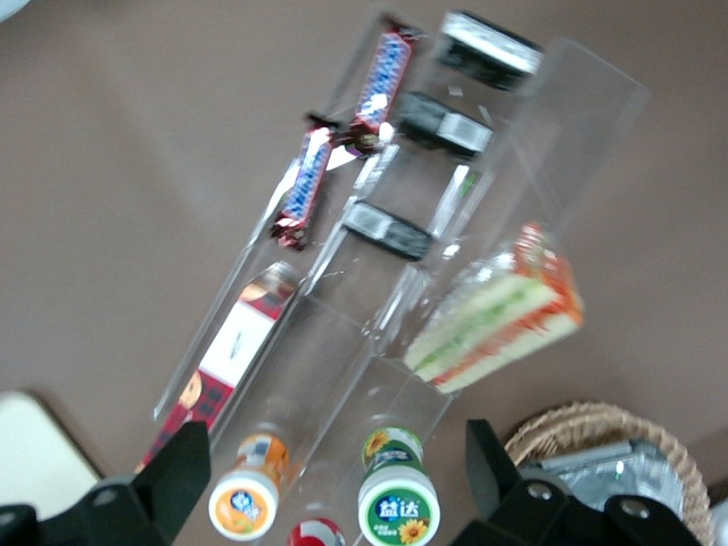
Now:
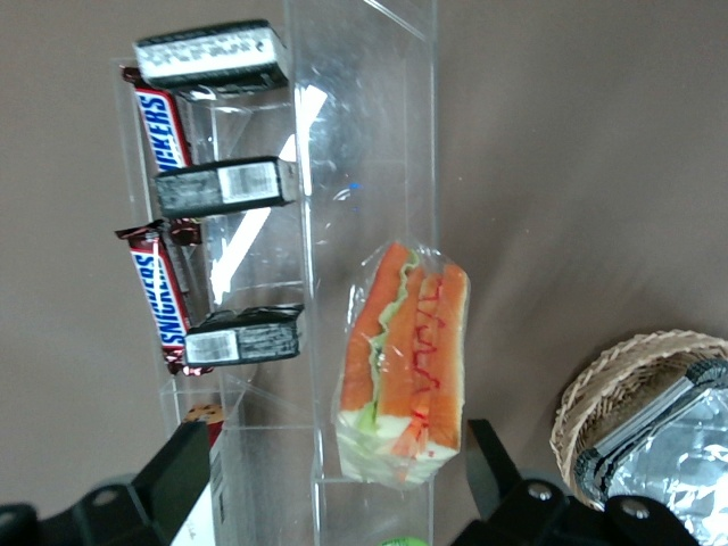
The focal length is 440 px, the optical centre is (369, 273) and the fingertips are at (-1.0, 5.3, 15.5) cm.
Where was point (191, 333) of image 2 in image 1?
[358, 204]
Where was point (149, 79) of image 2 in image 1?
[443, 33]
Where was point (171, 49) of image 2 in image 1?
[480, 27]
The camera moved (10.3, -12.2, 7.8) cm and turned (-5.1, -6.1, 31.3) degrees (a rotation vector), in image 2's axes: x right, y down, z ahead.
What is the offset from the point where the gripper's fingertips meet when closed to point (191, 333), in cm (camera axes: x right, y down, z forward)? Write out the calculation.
Same point in image 1: (358, 204)
Lens distortion: small
With the camera's turn undone = (358, 204) rotated by (5.1, 6.1, -31.3) degrees = (357, 169)
Parallax in x = 357 - 191 = 166 px
Pixels from centre = 357 - 369 = -12 px
Depth = (focal length · move right - pixels from centre · move ahead) / parallax = (440 · 10.3 - (-12) · 7.8) / 166 = (4532 - (-93.6)) / 166 = 4625.6 / 166 = 27.9 cm
Right of the camera = (x - centre x) · depth / focal length = (191 - 369) · 27.9 / 440 = -11.3 cm
Down from the camera = (y - centre y) · depth / focal length = (333 - 273) · 27.9 / 440 = 3.8 cm
From the fingertips = (right, down, depth) - fingertips = (-11.3, 3.8, 27.9) - (-1.0, 5.3, 15.5) = (-10.3, -1.5, 12.4) cm
Is that point where the fingertips would close? no
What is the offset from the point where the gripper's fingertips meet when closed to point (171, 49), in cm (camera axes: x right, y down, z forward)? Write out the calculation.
Same point in image 1: (480, 27)
Lens distortion: small
With the camera's turn undone = (480, 27) rotated by (5.1, 6.1, -31.3) degrees = (369, -67)
Parallax in x = 369 - 171 = 198 px
Pixels from centre = 369 - 369 = 0 px
Depth = (focal length · move right - pixels from centre · move ahead) / parallax = (440 · 10.3 - 0 · 7.8) / 198 = (4532 - 0) / 198 = 4532 / 198 = 22.9 cm
Right of the camera ≈ -10.4 cm
Down from the camera ≈ -11.8 cm
From the fingertips = (right, down, depth) - fingertips = (-10.4, -11.8, 22.9) - (-1.0, 5.3, 15.5) = (-9.4, -17.1, 7.4) cm
Is that point where the fingertips would close? no
